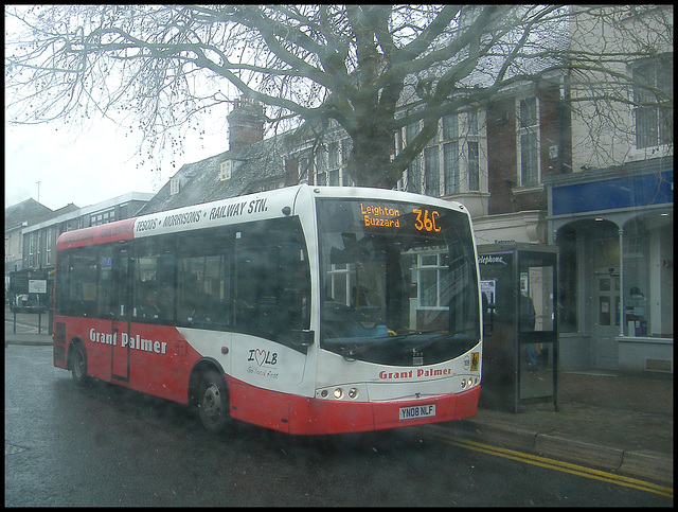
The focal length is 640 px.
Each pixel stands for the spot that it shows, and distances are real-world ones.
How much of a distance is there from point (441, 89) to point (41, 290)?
1749cm

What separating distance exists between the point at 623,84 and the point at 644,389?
513cm

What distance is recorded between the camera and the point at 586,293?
14586 millimetres

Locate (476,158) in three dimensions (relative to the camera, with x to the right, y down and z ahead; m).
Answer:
(3.65, -2.59, 17.02)

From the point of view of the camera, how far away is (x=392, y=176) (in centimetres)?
1081

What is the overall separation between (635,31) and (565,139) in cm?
394

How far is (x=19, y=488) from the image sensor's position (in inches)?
221

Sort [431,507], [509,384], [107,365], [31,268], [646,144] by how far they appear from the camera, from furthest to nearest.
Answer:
[31,268], [646,144], [107,365], [509,384], [431,507]

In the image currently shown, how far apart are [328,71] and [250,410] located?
21.2 ft

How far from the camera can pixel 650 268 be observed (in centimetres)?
1309

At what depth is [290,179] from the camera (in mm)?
16875

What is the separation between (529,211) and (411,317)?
908 cm

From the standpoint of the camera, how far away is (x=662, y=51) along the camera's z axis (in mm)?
10547

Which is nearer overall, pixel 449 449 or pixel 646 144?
pixel 449 449

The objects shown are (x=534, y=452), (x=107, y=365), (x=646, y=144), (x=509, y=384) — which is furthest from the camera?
(x=646, y=144)

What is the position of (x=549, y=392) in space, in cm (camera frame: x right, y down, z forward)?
(288, 187, 877)

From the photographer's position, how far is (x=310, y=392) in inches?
243

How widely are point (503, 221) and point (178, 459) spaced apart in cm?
1145

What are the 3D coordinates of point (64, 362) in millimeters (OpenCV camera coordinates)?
(-5172, 1993, 12039)

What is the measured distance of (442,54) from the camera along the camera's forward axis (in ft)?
33.5

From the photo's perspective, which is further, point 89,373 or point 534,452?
point 89,373

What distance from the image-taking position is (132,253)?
9836 mm
